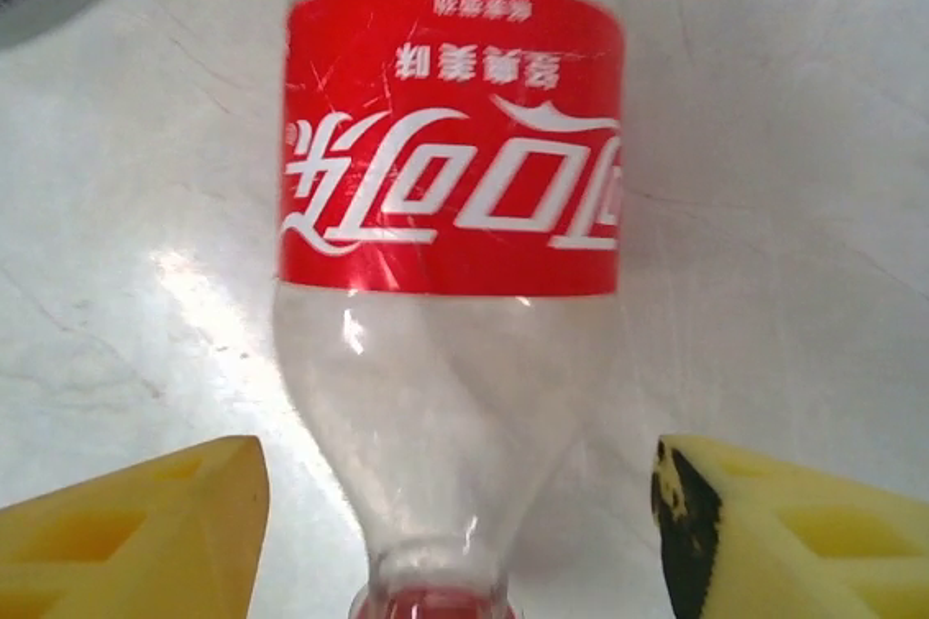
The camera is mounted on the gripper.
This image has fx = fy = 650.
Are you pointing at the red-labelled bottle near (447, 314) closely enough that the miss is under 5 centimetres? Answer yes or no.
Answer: Yes
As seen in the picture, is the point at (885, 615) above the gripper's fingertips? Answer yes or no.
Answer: No
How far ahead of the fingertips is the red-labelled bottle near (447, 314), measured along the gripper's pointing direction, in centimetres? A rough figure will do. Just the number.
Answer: 1
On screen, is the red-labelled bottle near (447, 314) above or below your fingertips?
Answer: Above
